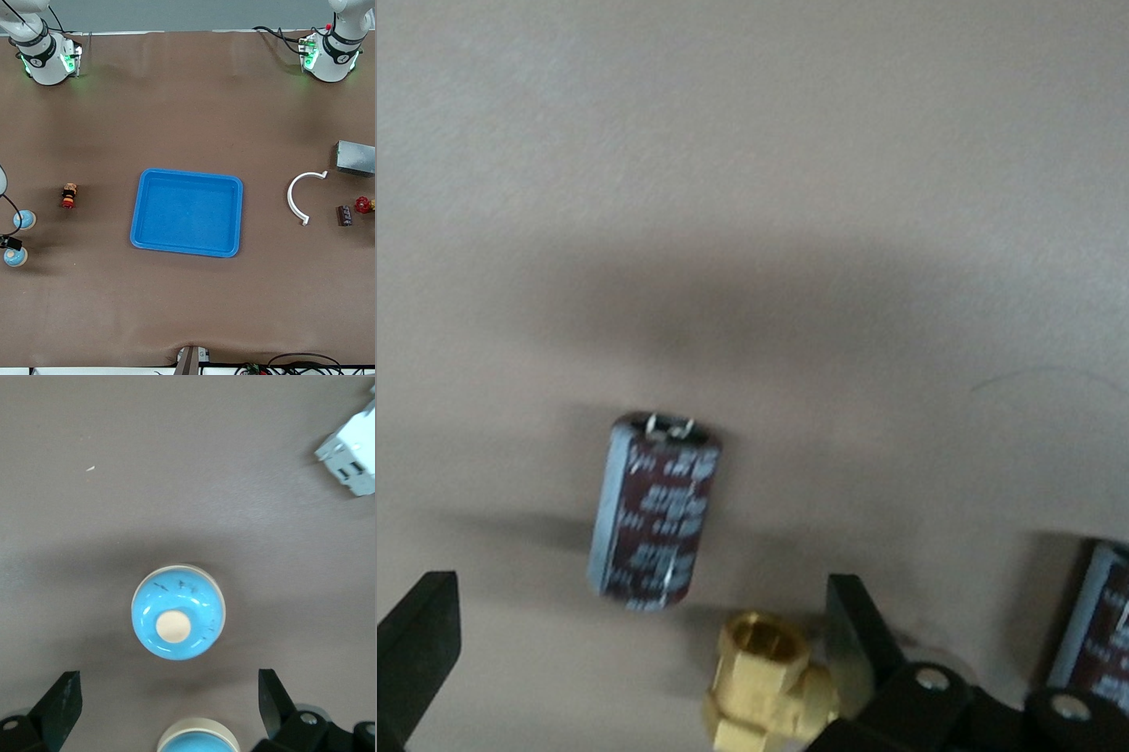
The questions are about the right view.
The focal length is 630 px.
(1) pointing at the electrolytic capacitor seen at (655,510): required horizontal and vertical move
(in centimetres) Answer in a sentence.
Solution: The move is 0.4 cm to the right and 2.7 cm up.
